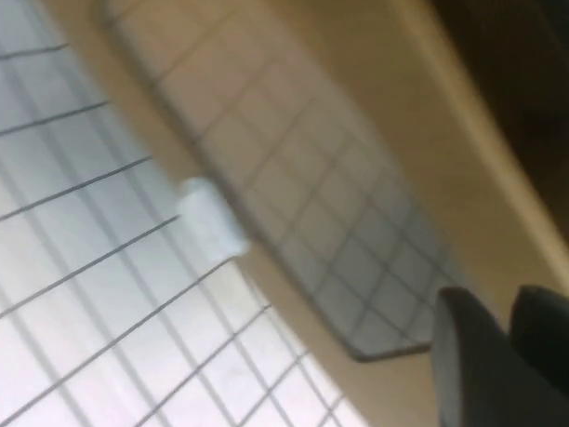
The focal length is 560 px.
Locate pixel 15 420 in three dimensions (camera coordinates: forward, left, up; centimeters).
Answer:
(29.0, 13.9, -10.8)

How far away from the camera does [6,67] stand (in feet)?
1.248

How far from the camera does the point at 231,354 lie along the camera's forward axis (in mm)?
399

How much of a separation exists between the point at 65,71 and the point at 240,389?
26.1 centimetres

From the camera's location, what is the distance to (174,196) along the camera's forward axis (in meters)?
0.428

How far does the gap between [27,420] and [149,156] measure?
0.674 feet

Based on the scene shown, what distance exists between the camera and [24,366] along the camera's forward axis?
0.307 m

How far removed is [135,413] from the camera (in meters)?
0.334

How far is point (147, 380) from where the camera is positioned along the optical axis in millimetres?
349

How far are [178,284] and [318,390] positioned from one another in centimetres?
14.1

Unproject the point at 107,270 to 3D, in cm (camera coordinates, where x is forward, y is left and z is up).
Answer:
(36.4, 11.5, -3.7)

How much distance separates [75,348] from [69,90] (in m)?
0.187

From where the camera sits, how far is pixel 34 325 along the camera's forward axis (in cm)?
32.0

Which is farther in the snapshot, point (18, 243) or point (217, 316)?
point (217, 316)

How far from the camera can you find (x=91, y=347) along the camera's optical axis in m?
0.336

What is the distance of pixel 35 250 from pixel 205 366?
13.3 cm

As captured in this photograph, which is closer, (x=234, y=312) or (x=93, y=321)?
(x=93, y=321)

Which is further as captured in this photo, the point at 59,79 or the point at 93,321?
the point at 59,79

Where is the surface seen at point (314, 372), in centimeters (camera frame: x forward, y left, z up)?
(44.4, -2.4, -12.6)

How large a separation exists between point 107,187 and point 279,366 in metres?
0.182

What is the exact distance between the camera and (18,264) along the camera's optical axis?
32.8 cm
